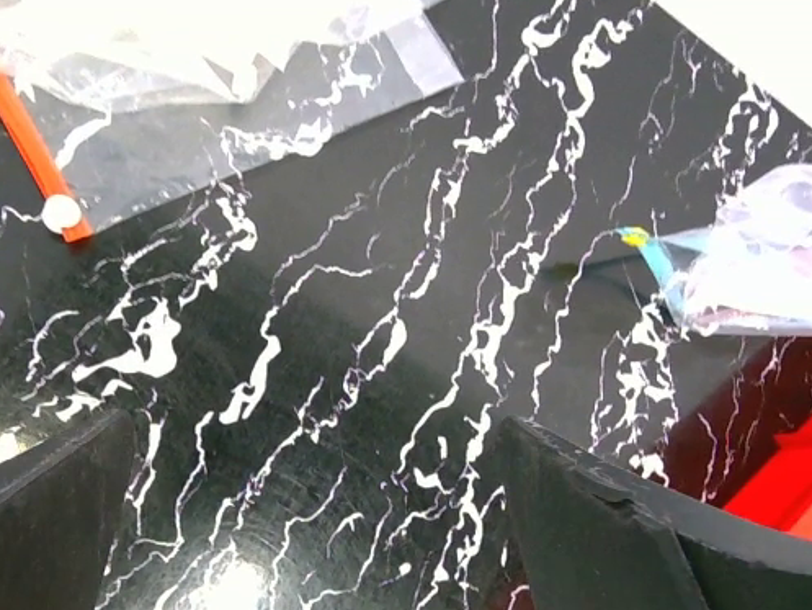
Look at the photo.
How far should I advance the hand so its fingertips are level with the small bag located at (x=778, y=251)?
0.202 m
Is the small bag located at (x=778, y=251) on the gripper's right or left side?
right
